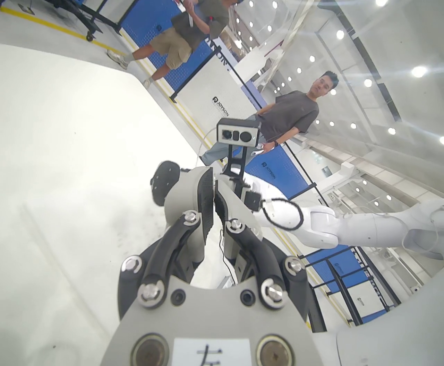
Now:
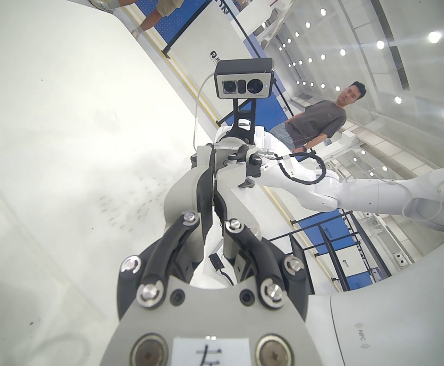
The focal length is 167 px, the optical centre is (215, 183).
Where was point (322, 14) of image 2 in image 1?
[311, 60]
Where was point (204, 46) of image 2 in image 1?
[207, 93]
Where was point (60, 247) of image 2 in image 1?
[81, 278]
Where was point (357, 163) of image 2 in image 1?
[360, 193]
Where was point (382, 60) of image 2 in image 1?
[371, 96]
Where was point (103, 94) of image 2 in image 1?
[122, 143]
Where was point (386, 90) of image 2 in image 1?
[378, 123]
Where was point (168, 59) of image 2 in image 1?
[175, 103]
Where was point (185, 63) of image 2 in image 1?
[190, 107]
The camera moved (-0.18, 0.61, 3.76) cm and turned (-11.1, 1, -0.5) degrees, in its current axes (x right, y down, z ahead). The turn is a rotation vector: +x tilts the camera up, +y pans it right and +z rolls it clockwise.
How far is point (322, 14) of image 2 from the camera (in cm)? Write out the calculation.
Match in image 1: (311, 60)
Lens distortion: too large to triangulate
Depth by eye: about 376.1 cm
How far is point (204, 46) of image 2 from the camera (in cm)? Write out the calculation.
Match in image 1: (207, 93)
Lens distortion: too large to triangulate
Depth by eye: about 247.8 cm
